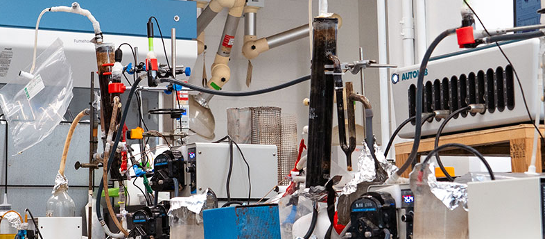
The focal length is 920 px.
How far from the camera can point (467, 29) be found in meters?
1.59

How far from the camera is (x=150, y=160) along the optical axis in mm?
2680

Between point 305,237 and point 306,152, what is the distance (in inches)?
8.0

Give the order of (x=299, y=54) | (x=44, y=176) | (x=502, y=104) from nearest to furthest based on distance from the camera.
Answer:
(x=502, y=104), (x=44, y=176), (x=299, y=54)

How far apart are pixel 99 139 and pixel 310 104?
143cm

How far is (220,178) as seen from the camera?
2465 millimetres

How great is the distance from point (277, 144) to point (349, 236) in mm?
1072

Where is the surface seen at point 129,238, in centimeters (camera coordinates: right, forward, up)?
(-40, 254, -33)

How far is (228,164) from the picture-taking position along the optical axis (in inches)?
97.8

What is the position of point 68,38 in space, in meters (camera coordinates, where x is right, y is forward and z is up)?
(-1.11, 4.94, 0.44)

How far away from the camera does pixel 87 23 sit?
16.6 ft

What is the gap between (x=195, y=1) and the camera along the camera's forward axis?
5862mm

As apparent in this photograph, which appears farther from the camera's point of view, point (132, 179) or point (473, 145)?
point (132, 179)

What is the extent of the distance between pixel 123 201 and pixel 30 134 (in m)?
0.94

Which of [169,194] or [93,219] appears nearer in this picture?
[169,194]

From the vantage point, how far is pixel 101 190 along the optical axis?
2981 mm

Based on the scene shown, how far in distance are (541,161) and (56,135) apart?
11.2 ft

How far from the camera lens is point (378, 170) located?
203 cm

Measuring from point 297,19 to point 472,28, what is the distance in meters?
5.16

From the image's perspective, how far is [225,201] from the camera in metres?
2.48

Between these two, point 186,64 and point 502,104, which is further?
point 186,64

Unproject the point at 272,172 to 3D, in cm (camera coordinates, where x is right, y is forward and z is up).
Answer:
(0, 259, -15)

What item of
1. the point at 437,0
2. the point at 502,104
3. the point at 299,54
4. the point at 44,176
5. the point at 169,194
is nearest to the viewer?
the point at 502,104
